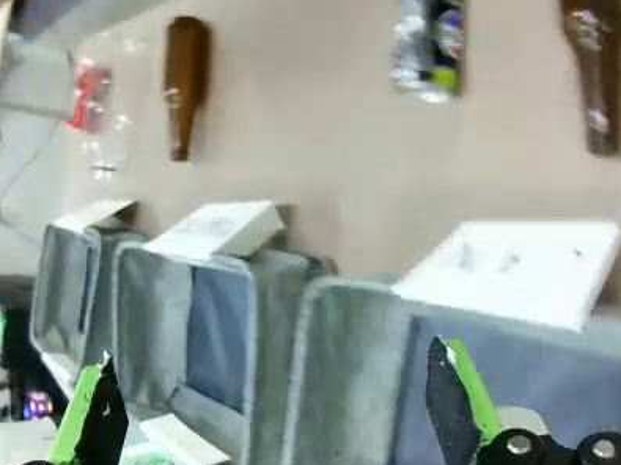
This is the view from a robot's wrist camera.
Along the viewing direction, how far away is the CAN basket @ <352, 387> in millimetres? Reply in plain English.
=> Approximately 435 mm.
Where along the depth axis is the silver can @ <431, 32>, counting from the camera in millimetres? Reply in plain English.
=> It's about 428 mm away.
how far is it the spot at <356, 25> to the silver can @ <431, 32>
Give it in millimetres. Reply in plain English.
=> Roughly 129 mm in a straight line.
For this image, determine the depth of the spot at <407, 109>. Give it in millimetres. Reply in plain English.
=> 489 mm or so.
